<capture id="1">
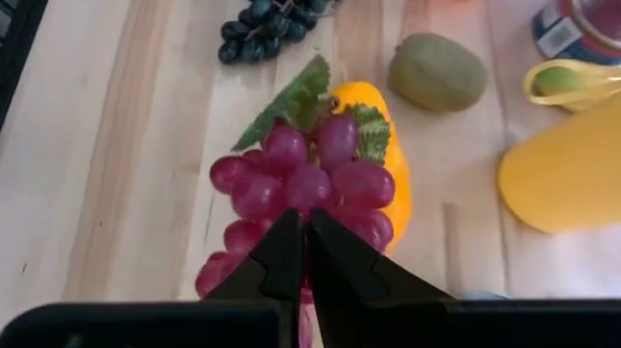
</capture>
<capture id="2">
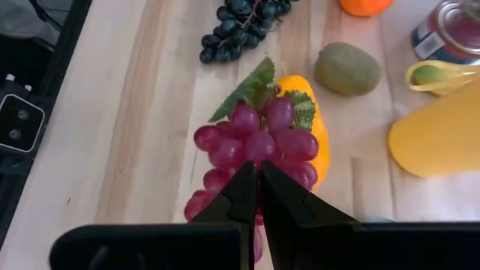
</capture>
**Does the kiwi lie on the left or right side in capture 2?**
right

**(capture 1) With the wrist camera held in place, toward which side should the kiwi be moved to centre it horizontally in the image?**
left

